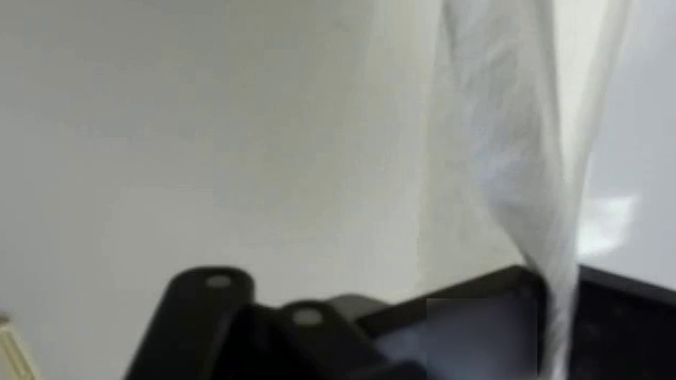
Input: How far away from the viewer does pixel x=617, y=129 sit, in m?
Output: 0.271 meters, roughly.
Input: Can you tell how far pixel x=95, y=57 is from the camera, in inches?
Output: The camera is 9.9 inches from pixel x=95, y=57.
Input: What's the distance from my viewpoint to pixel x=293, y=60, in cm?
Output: Pixel x=293, y=60 sits about 25.5 centimeters away.
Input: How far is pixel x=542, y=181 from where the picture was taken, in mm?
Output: It's 136 millimeters away.
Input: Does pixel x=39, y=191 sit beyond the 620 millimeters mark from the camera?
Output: no
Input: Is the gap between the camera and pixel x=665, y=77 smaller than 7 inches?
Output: no
